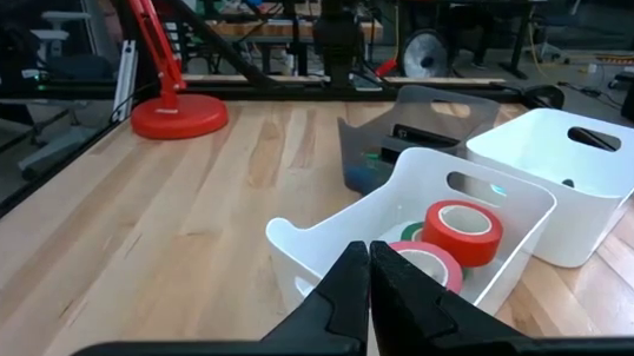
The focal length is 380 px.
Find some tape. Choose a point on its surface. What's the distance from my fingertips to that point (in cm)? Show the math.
Where the fingertips would meet: at (377, 266), depth: about 10.9 cm
Tape: at (463, 229), depth: about 30.8 cm
Forward = object depth - fingertip depth = 30.8 - 10.9 = 19.9 cm
Right of the fingertips: about 8.9 cm
Down from the fingertips: about 0.4 cm
Straight-line distance = sqrt(forward^2 + right^2 + down^2) = sqrt(19.9^2 + 8.9^2 + 0.4^2) = 21.8 cm
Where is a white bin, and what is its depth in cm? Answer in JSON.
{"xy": [526, 204], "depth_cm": 32.5}
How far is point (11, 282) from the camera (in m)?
0.314
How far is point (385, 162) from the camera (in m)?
0.455
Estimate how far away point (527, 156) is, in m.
0.471
